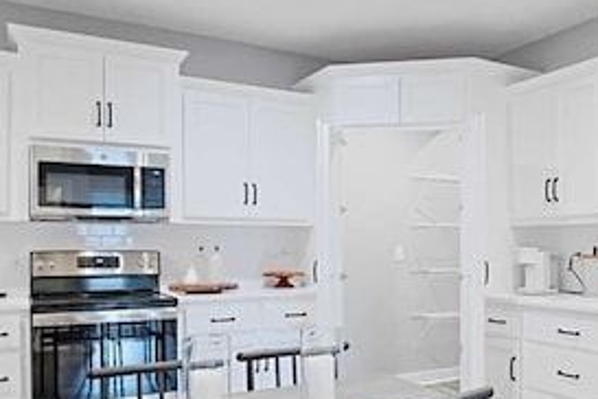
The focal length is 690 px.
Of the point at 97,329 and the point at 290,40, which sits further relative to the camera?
the point at 290,40

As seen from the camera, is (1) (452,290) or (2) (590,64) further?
(1) (452,290)

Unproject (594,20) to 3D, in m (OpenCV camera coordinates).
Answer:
(1.92, -1.16, 4.34)

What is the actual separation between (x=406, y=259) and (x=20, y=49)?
3.16 meters

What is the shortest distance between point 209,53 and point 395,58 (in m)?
1.40

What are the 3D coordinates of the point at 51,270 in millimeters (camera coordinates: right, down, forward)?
(-1484, 458, 4560)

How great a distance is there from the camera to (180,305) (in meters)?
4.38

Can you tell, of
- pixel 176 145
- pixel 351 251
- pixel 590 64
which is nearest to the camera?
pixel 590 64

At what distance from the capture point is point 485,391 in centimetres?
178

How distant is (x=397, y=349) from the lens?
5.73 metres

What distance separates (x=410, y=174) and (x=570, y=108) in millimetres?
1873

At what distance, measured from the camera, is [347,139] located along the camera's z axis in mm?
5570

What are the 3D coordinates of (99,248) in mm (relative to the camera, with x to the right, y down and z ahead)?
(-1254, 338, 4761)

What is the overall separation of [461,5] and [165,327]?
8.75ft

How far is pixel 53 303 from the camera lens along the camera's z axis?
4.19 meters

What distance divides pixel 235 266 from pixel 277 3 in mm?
1850

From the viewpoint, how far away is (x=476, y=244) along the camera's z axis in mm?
4444

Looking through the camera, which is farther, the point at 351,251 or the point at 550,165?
the point at 351,251

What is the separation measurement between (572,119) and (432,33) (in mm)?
1249

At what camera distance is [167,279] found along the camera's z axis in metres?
4.93

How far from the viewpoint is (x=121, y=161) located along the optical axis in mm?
4555

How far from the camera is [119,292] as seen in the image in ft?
15.2

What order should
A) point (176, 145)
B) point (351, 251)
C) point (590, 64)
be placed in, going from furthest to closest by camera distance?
point (351, 251) > point (176, 145) > point (590, 64)
